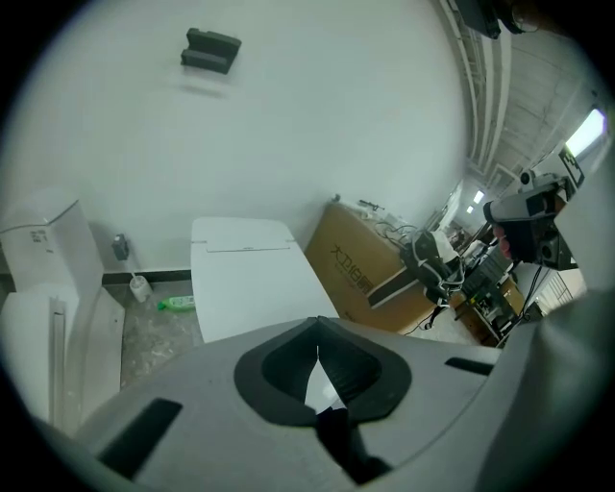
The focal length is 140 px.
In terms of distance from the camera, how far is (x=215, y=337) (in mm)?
248

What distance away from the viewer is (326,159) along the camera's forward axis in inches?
27.65

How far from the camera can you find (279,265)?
493 millimetres

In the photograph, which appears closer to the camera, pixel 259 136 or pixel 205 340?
pixel 205 340

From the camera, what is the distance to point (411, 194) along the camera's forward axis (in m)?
1.49

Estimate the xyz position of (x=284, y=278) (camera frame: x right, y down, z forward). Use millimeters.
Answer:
(-89, 103, 465)

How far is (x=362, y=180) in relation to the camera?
0.94m

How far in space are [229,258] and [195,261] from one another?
0.10 meters

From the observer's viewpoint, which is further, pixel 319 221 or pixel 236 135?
pixel 319 221

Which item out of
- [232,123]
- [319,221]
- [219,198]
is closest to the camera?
[232,123]

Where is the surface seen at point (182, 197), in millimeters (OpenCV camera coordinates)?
(-535, -203, 464)

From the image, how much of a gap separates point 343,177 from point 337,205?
7.35 inches

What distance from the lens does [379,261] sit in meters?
0.67

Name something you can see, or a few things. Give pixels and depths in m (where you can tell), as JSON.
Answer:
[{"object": "cardboard box", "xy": [360, 274], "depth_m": 0.753}, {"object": "green bottle", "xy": [178, 305]}, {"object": "dark bracket", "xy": [212, 51]}]

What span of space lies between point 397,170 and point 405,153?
16.1 cm

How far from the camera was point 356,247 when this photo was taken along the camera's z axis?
0.77 metres

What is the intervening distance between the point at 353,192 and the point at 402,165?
0.59 meters

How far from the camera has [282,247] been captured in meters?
0.57
